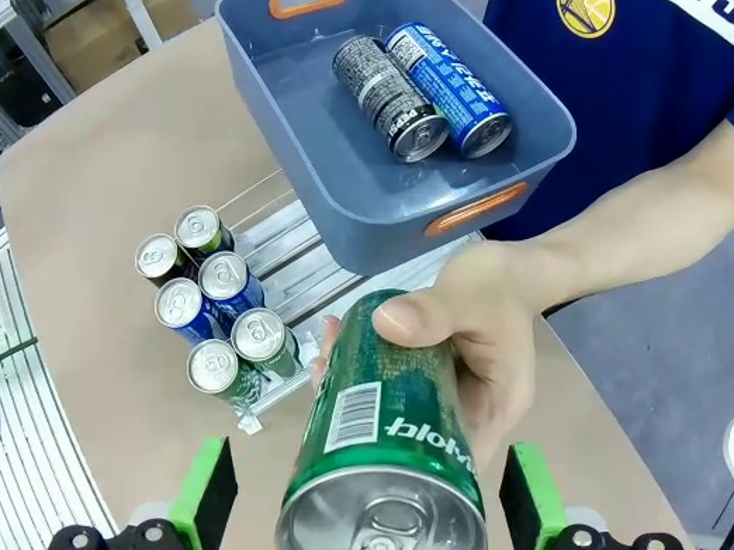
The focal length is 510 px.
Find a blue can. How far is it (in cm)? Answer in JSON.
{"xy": [235, 290], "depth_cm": 48.8}
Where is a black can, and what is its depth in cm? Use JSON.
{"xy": [404, 116], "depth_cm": 36.6}
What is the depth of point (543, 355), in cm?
59.3
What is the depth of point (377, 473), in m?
0.109
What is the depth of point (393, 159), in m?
0.396
